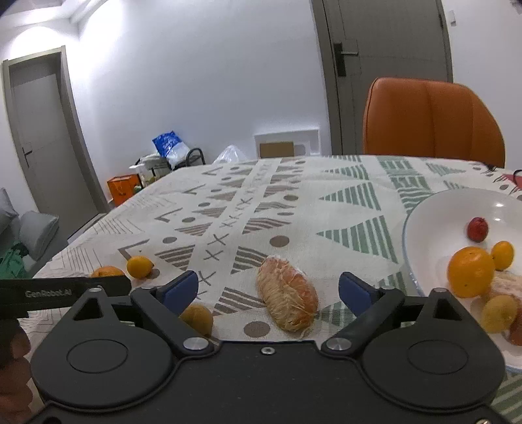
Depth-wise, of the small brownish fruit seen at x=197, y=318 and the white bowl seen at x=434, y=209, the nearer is the small brownish fruit.
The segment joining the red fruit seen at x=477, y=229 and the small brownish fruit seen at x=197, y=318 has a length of 25.4 cm.
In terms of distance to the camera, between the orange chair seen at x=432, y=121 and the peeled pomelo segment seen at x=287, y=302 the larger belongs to the orange chair.
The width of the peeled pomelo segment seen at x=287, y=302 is 3.7 cm.
